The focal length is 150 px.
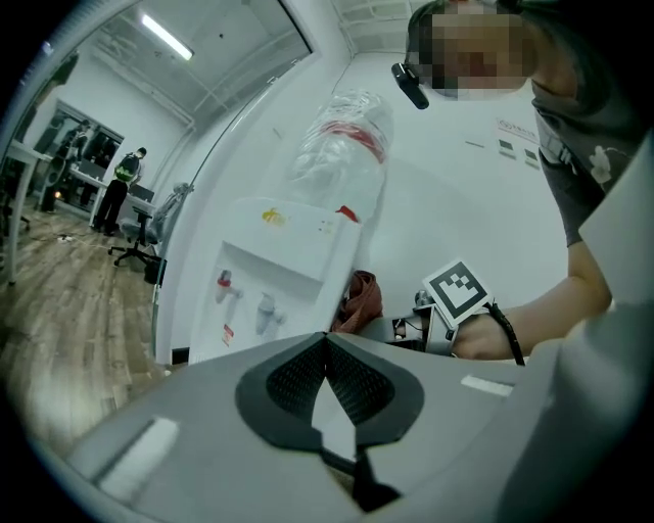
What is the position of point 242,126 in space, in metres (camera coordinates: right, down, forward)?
(-0.419, -0.669, 0.567)

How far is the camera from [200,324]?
0.904ft

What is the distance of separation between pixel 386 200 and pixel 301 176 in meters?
0.317

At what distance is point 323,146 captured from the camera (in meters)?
0.291

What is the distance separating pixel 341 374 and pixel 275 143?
39.76 inches

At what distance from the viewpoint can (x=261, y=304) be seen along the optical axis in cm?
21.4

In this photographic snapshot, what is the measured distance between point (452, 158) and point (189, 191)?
3.599 ft

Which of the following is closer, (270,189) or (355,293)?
(355,293)

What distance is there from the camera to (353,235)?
0.201m

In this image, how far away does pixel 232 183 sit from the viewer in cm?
61.4

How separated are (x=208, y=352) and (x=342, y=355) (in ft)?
1.171

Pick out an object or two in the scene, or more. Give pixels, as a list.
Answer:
- clear bottle (341,142)
- office chair (134,241)
- person (121,190)

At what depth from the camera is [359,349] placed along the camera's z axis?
3.20 inches

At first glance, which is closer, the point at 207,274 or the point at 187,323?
the point at 207,274

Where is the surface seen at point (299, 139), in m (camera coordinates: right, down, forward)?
(-0.145, -0.652, 0.702)

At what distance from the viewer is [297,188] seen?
0.301m

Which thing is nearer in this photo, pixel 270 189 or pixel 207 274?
pixel 207 274

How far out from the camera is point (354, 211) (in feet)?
1.119
